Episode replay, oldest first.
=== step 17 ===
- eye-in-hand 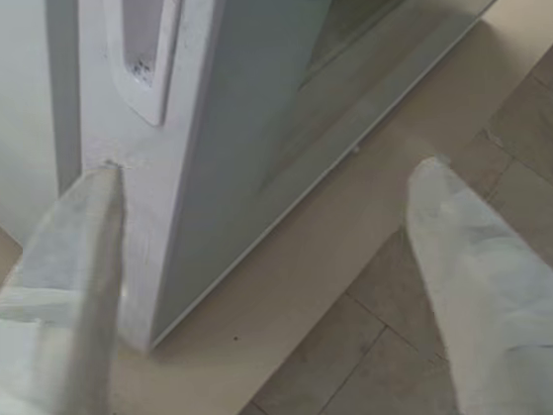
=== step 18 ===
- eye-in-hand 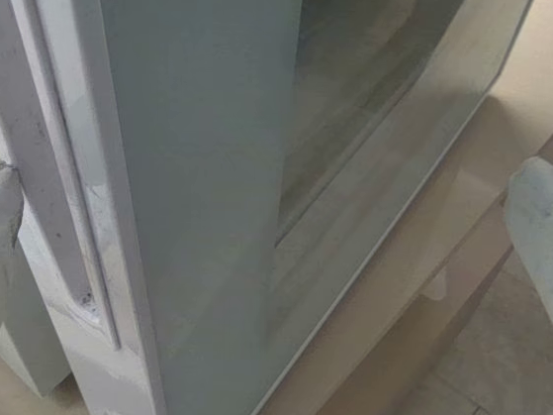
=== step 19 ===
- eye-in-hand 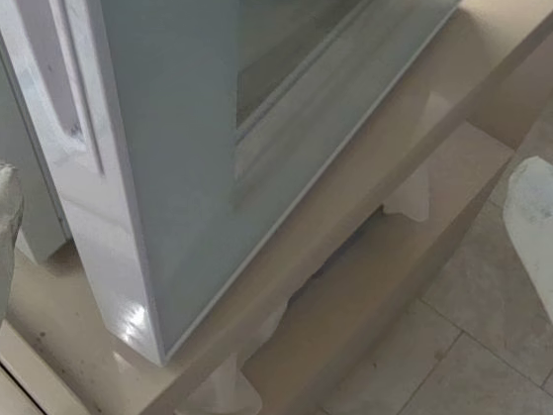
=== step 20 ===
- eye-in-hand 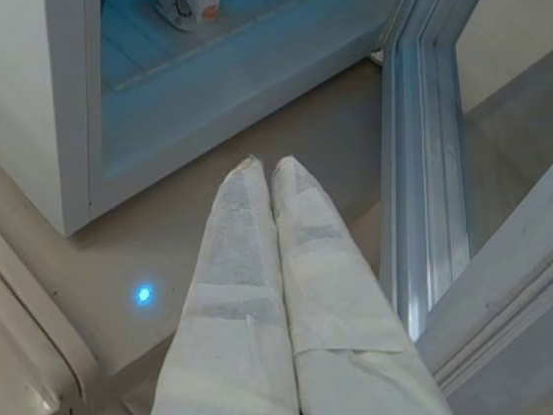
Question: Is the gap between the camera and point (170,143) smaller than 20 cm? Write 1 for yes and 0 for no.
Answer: 0

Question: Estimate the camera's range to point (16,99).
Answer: 35.8 cm

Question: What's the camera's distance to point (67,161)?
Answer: 36.8 cm

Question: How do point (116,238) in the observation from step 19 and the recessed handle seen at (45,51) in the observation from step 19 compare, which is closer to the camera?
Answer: the recessed handle seen at (45,51) in the observation from step 19

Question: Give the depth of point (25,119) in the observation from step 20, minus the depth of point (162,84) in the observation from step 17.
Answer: 21.6 cm

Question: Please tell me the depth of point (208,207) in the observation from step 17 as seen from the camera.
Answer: 21.2 cm

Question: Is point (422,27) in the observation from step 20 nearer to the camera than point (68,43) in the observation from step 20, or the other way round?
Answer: point (68,43) in the observation from step 20

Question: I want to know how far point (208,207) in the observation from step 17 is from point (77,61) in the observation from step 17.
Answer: 6.4 cm

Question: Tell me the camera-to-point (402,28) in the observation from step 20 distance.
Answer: 55.4 cm

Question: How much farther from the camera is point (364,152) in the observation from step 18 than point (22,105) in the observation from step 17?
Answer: 15.6 cm

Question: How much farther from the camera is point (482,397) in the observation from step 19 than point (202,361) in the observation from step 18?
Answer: 107.9 cm

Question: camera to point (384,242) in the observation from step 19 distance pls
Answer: 98.8 cm

